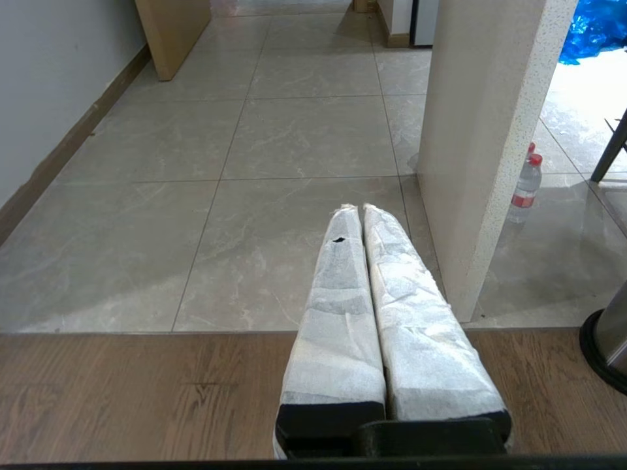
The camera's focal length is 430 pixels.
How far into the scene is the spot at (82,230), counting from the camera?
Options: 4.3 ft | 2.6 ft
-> 4.3 ft
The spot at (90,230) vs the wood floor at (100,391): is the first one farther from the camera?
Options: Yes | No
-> Yes
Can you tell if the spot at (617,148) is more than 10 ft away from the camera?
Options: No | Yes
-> No
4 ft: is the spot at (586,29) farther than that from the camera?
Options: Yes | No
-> Yes
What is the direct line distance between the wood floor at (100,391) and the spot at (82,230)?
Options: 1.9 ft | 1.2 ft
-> 1.9 ft
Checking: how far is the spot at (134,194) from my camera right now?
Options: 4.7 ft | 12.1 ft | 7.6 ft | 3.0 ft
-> 4.7 ft
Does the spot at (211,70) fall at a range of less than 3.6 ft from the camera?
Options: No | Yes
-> No
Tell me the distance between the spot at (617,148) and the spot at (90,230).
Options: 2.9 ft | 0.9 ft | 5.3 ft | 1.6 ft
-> 5.3 ft
